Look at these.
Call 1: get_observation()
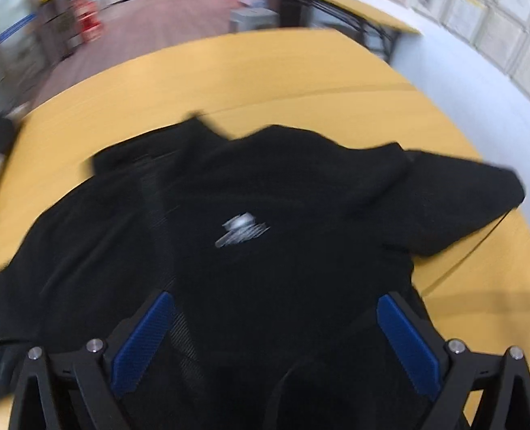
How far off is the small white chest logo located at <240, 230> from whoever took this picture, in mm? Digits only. 270
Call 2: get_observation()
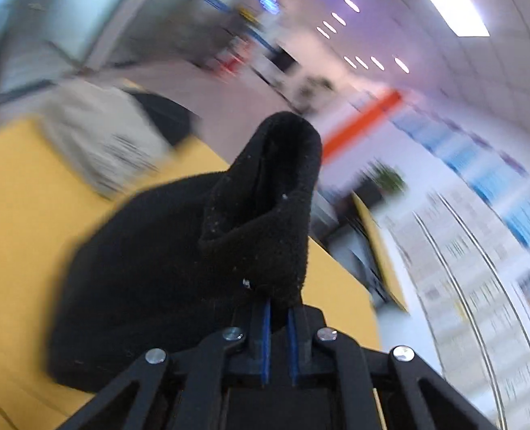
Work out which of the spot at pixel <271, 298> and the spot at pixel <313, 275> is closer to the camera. spot at pixel <271, 298>
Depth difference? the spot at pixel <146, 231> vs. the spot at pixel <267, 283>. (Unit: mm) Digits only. 75
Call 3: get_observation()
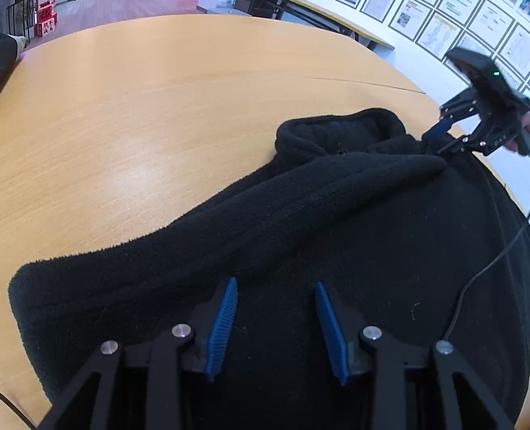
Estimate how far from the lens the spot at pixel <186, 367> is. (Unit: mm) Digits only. 61
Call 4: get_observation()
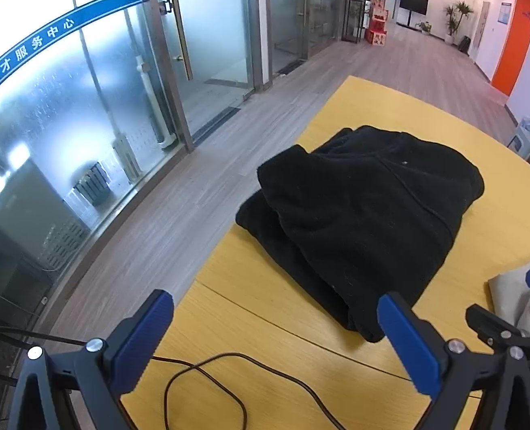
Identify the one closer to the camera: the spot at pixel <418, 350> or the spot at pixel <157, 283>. spot at pixel <418, 350>
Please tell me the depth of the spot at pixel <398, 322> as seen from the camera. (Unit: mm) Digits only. 83
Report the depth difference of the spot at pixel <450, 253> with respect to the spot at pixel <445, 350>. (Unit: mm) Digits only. 237
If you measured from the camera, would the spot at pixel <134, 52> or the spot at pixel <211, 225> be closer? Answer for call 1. spot at pixel <211, 225>
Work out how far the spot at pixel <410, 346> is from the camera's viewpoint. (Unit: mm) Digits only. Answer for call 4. 70
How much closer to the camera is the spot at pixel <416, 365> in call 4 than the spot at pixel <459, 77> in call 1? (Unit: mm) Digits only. 798
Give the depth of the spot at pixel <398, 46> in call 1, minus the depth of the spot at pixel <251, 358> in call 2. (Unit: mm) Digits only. 1074
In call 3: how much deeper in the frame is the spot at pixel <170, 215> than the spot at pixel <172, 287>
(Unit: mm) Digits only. 37
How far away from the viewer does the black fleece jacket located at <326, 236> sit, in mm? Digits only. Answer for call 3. 138
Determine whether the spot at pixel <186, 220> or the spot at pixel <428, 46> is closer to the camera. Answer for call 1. spot at pixel <186, 220>
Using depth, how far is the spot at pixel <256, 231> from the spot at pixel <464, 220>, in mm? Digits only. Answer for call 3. 214
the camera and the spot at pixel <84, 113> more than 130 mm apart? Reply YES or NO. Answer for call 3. YES.
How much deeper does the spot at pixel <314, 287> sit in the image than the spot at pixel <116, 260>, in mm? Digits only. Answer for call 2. 560
